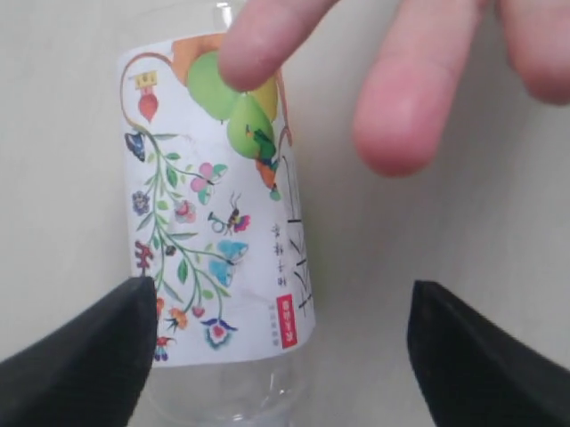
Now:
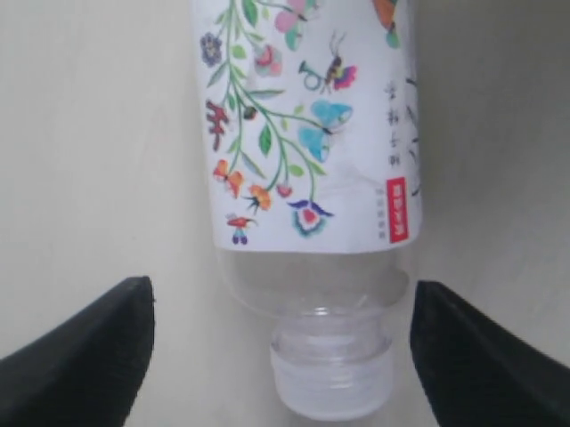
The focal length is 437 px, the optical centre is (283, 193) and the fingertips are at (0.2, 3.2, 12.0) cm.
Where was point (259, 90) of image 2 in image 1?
[178, 233]
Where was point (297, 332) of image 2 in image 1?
out of view
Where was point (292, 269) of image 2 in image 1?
[206, 380]
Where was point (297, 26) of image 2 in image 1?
[206, 188]
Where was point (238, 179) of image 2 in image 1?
[160, 304]
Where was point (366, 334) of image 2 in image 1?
out of view
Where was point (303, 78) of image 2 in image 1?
[211, 224]
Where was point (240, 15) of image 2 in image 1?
[164, 179]
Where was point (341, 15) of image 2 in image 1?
[238, 181]
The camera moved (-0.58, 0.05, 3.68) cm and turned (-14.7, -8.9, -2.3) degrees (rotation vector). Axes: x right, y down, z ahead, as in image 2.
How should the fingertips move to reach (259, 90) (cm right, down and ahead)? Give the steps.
Match in image 1: (178, 233)
Lens distortion: small
Without the rotation = (178, 233) rotated by (14.7, 8.9, 2.3) degrees = (248, 117)
Disparity in y = 117 − 90 = 27 px
Pixels from centre = 117 − 193 = -76 px
Depth = (focal length × move down − pixels from centre × move ahead) / disparity = (437 × 0.05 − (-76) × 3.68) / 27 = (21.85 − (-279.68)) / 27 = 301.53 / 27 = 11.2 cm
Right of the camera = (x − centre x) × depth / focal length = (259 − 283) × 11.2 / 437 = -0.6 cm
Down from the camera = (y − centre y) × depth / focal length = (90 − 193) × 11.2 / 437 = -2.6 cm
Offset = (right, down, depth) − fingertips = (-0.6, -2.6, 11.2) − (0.2, 3.2, 12.0) = (-0.8, -5.8, -0.8) cm
Is that point where the fingertips would close? no
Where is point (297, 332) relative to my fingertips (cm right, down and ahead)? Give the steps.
Match in image 1: out of view, so can't triangulate
Depth by eye ≈ 13.6 cm
Right of the camera = (x − centre x) × depth / focal length = (297 − 283) × 13.6 / 437 = 0.4 cm
Down from the camera = (y − centre y) × depth / focal length = (332 − 193) × 13.6 / 437 = 4.3 cm
Offset = (right, down, depth) − fingertips = (0.4, 4.3, 13.6) − (0.2, 3.2, 12.0) = (0.2, 1.1, 1.6) cm
Is that point where the fingertips would close? maybe
